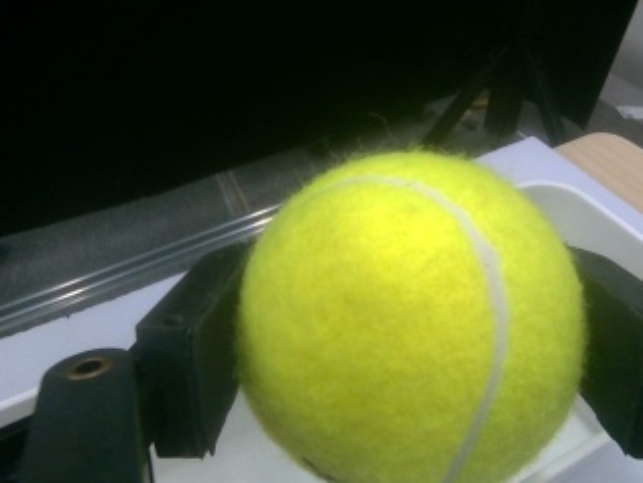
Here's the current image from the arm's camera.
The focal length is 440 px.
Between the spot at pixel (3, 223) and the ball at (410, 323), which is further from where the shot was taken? The spot at pixel (3, 223) is the farther one.
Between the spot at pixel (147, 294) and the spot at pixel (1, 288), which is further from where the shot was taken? The spot at pixel (1, 288) is the farther one.
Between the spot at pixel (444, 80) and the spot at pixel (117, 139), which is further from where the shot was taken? The spot at pixel (444, 80) is the farther one.
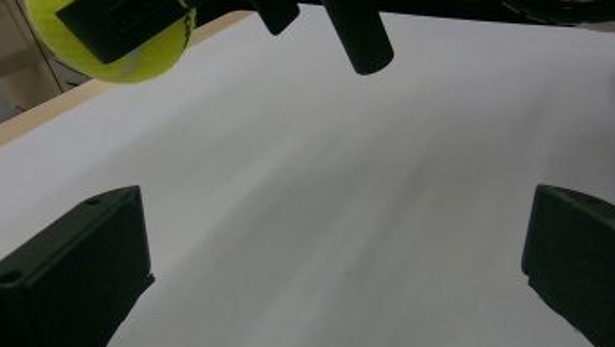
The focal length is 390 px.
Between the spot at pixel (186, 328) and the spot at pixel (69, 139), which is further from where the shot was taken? The spot at pixel (69, 139) is the farther one.
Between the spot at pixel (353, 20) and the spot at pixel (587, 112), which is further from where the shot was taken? The spot at pixel (587, 112) is the farther one.
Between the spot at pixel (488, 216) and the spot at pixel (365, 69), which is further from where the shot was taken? The spot at pixel (488, 216) is the farther one.
